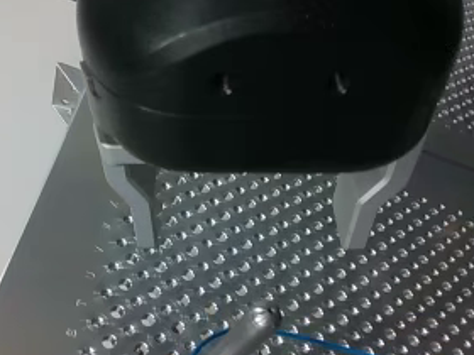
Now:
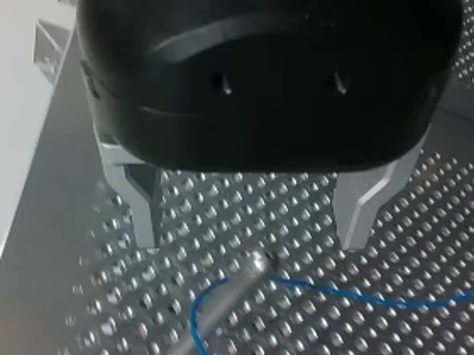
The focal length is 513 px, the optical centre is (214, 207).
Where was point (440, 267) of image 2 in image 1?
[460, 330]
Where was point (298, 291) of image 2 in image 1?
[307, 347]
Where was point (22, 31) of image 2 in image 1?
[44, 70]
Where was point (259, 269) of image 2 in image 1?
[260, 326]
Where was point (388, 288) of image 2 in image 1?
[403, 349]
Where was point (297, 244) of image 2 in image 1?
[307, 296]
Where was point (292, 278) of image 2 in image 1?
[300, 332]
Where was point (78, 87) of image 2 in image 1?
[93, 125]
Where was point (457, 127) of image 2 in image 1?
out of view
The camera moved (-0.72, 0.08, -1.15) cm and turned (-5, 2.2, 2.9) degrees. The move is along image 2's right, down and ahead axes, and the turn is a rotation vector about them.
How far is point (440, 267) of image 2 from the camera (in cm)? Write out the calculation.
Same point in image 1: (460, 330)
Lens distortion: small
Without the rotation = (460, 330) rotated by (5, -2.2, -2.9) degrees = (437, 270)
Parallax in x = 437 − 440 = -3 px, too small to triangulate
Depth by eye ≈ 43.9 cm
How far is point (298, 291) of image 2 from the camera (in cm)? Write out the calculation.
Same point in image 1: (307, 347)
Lens distortion: small
Without the rotation = (307, 347) rotated by (5, -2.2, -2.9) degrees = (291, 295)
Parallax in x = 291 − 298 = -7 px, too small to triangulate
Depth by eye ≈ 38.0 cm
